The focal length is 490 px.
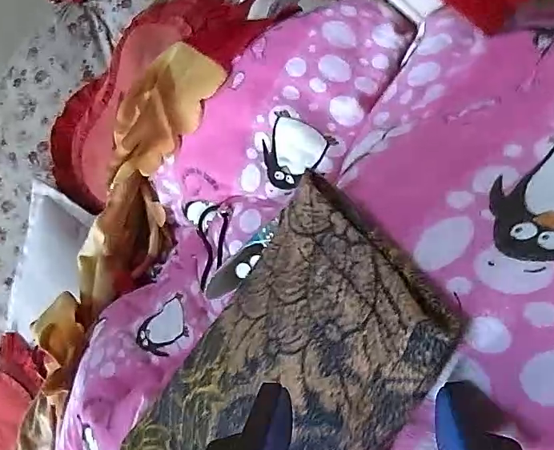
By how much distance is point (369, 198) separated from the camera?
0.177 metres

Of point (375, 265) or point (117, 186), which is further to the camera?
point (117, 186)

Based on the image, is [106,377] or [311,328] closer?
[311,328]

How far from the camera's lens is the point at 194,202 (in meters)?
0.384

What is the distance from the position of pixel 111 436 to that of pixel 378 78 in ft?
0.927

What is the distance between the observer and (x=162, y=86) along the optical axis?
37.4 cm

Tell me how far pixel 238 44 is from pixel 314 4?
0.203ft

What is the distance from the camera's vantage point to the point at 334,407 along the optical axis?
14.2 cm

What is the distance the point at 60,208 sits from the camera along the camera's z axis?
33.53 inches

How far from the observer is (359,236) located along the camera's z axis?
15.7 centimetres

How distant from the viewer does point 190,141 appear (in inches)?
14.51

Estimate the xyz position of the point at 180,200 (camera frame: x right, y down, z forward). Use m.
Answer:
(-0.082, -0.021, 0.412)

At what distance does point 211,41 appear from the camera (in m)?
0.366

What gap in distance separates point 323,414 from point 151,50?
722 millimetres

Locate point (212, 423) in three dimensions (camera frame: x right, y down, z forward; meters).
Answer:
(-0.029, 0.081, 0.191)

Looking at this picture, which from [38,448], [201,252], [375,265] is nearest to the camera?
[375,265]

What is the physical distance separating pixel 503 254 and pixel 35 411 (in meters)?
0.557

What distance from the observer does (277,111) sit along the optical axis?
321mm

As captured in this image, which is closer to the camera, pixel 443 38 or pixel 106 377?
pixel 443 38

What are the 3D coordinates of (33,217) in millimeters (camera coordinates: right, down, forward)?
(-474, -24, 871)

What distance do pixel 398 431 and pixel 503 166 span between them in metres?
0.086

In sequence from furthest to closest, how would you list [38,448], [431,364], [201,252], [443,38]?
[38,448], [201,252], [443,38], [431,364]

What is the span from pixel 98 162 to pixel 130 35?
22.4 cm
